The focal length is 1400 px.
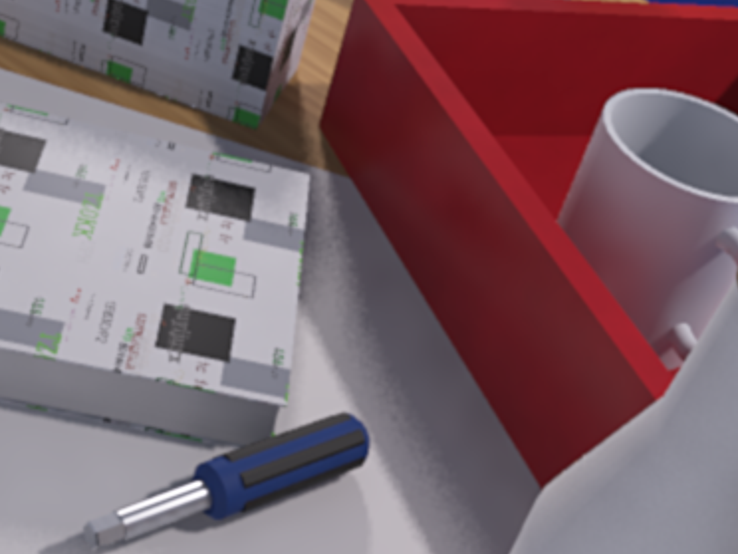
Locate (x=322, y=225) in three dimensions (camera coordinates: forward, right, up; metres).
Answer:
(0.617, -0.020, 0.023)

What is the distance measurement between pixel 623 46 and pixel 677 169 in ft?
0.369

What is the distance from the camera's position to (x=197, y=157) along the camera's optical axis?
0.587m

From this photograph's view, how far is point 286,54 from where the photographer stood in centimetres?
66.9

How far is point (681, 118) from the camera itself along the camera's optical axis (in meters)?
0.602

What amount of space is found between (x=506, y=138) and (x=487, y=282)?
0.597 ft

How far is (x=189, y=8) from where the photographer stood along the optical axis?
0.636 metres

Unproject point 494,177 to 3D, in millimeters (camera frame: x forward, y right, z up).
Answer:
(539, 48, 38)

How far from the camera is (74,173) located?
556mm

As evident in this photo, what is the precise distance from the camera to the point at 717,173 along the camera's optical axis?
60.7cm

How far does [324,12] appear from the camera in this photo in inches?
30.50

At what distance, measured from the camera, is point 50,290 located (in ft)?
1.635

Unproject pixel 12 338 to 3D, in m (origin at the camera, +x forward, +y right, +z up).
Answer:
(0.475, -0.120, -0.021)

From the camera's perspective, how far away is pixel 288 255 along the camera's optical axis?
1.807 feet
